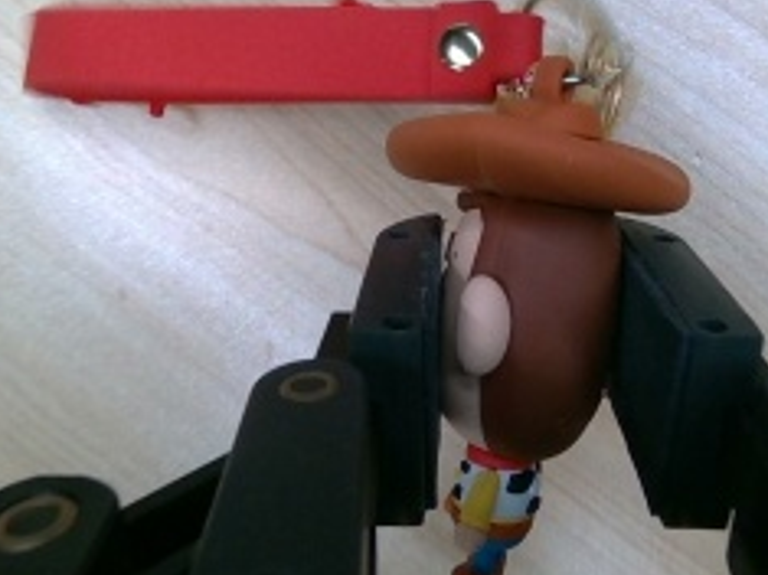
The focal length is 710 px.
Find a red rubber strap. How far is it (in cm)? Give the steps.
Pixel: (348, 50)
Edge pixels: (283, 7), (285, 99)
Span in pixels = sqrt((285 - 283)^2 + (99 - 7)^2) = 92 px
Actual span: about 1.8 cm
Distance from the camera = focal length * actual span / span in pixels = 710 * 1.8 / 92 = 13.9 cm
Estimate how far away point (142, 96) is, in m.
0.15
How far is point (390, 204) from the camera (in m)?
0.16
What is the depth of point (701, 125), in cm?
15.5
